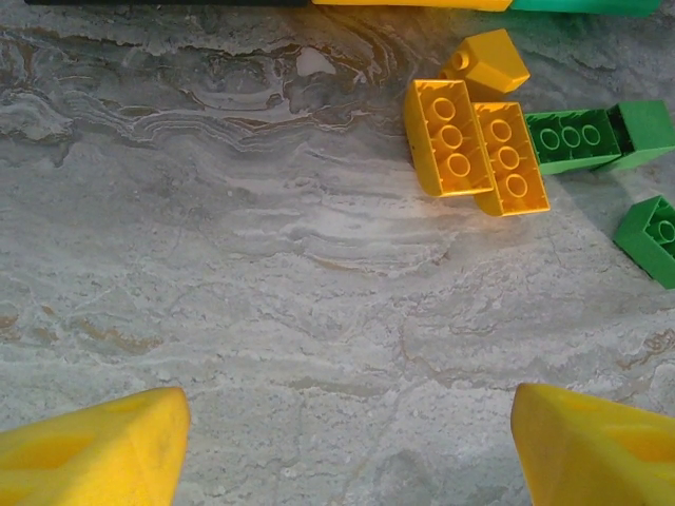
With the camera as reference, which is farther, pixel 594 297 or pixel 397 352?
pixel 594 297

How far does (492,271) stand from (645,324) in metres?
0.111

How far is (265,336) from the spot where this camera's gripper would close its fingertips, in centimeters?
10.0

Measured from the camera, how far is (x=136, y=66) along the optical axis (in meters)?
0.198

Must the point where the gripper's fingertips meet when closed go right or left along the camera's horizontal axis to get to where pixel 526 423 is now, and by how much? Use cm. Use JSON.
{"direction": "right", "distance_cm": 3.7}

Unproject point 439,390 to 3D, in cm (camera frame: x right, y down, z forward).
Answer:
(4.8, 6.8, 20.3)

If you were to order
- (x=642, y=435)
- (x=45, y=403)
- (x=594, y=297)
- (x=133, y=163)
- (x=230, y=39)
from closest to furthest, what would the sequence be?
(x=642, y=435), (x=45, y=403), (x=133, y=163), (x=230, y=39), (x=594, y=297)

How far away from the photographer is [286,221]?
0.201 m

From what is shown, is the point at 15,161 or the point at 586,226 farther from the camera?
the point at 586,226

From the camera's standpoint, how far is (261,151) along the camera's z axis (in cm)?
20.6

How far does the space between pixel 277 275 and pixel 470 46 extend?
15.8 cm

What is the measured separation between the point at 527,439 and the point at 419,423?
0.391ft

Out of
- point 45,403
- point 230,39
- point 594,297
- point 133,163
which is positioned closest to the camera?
point 45,403

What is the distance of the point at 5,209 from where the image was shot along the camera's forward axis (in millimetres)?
169

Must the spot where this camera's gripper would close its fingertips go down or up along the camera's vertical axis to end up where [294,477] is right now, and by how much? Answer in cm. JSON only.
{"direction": "down", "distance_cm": 6.1}

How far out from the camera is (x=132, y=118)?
0.192 m

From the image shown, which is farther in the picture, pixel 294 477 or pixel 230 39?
pixel 230 39

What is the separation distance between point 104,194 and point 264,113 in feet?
0.278

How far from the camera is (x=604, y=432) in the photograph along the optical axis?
0.067 m

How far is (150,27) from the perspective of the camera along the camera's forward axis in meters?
0.204

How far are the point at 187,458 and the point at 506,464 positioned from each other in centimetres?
15.1

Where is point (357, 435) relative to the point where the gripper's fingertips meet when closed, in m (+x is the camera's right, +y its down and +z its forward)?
(0.005, 0.048, 0.095)

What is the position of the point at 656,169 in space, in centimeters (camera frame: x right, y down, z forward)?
(21.8, -5.9, 28.4)

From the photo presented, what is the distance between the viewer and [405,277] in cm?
21.2

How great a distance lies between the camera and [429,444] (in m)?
0.196

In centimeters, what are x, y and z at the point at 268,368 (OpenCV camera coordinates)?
(-3.3, 5.1, 18.4)

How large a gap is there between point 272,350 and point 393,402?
0.063 metres
